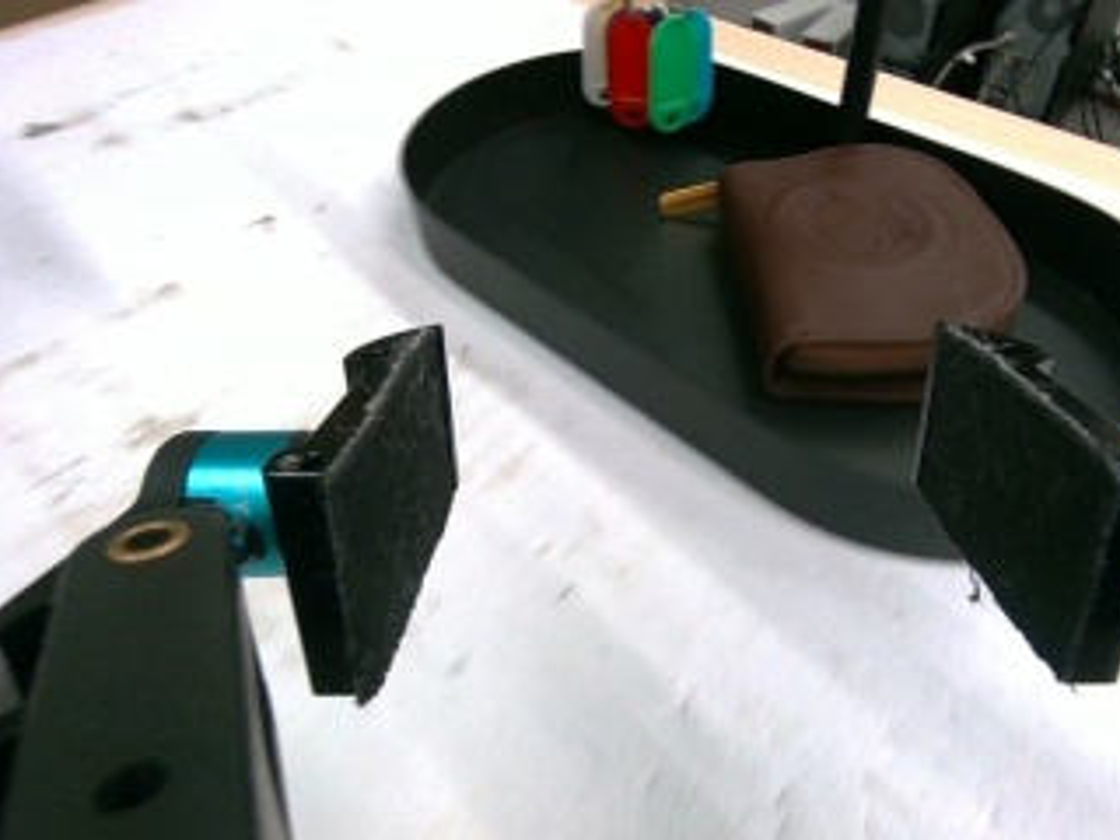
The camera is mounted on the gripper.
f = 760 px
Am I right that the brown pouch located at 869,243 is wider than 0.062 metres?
yes
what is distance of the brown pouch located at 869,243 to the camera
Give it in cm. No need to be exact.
Around 24 centimetres.
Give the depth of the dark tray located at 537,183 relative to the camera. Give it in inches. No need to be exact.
I'd estimate 13 inches.
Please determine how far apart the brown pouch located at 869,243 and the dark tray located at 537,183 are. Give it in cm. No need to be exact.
I'd say 15 centimetres.
